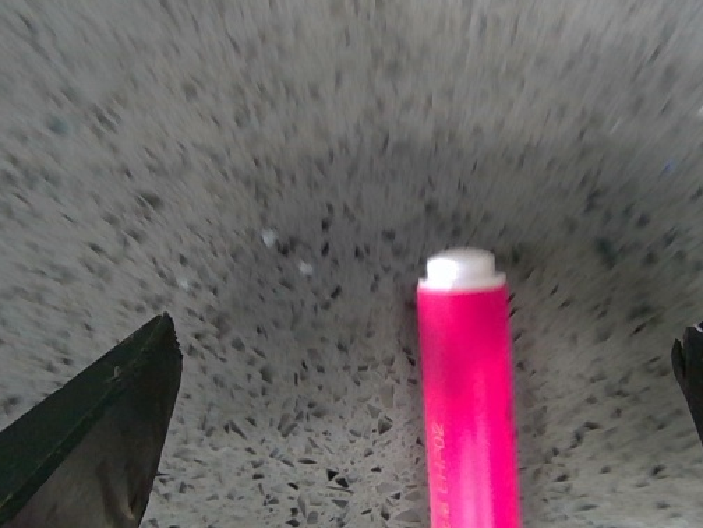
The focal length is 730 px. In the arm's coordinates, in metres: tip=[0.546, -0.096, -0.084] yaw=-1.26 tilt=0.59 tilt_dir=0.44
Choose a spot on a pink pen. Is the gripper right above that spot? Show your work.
Pink pen: pixel (467, 402)
Spot straight below the gripper: (423, 318)
Error right in the picture ~ 0.007 m
Error up in the picture ~ -0.017 m
Picture right, in the arm's axes = (cos(yaw), sin(yaw)) = (cos(-1.26), sin(-1.26)) = (0.306, -0.952)
Picture up, in the arm's axes = (-sin(yaw), cos(yaw)) = (0.952, 0.306)
Move = error right * picture right + error up * picture up = 0.007 * (0.306, -0.952) + (-0.017) * (0.952, 0.306) = (-0.014, -0.012) m
New position = tip + move = (0.546, -0.096) + (-0.014, -0.012) = (0.532, -0.108) m
Distance to move = sqrt((-0.014)**2 + (-0.012)**2) = 0.018 m
Lined up (within 0.02 m)? 0.018 < 0.02, so yes
